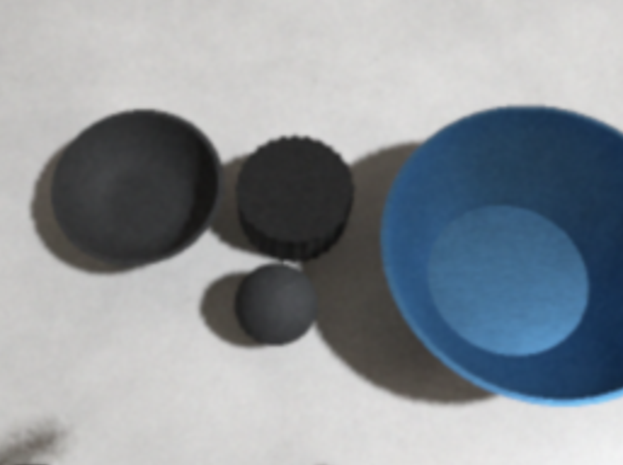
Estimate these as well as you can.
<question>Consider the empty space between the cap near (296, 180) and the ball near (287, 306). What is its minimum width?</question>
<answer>0.9 cm.</answer>
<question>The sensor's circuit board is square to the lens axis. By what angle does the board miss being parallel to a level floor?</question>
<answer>23 degrees.</answer>
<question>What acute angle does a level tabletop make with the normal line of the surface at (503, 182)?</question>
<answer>38 degrees.</answer>
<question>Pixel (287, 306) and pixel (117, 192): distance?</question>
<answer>11.7 cm.</answer>
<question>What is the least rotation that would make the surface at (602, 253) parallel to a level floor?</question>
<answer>51 degrees.</answer>
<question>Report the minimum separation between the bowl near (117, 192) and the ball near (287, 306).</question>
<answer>2.8 cm.</answer>
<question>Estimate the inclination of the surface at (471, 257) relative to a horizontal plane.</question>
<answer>0 degrees.</answer>
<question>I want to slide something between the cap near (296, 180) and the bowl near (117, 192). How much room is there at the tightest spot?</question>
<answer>0.5 cm.</answer>
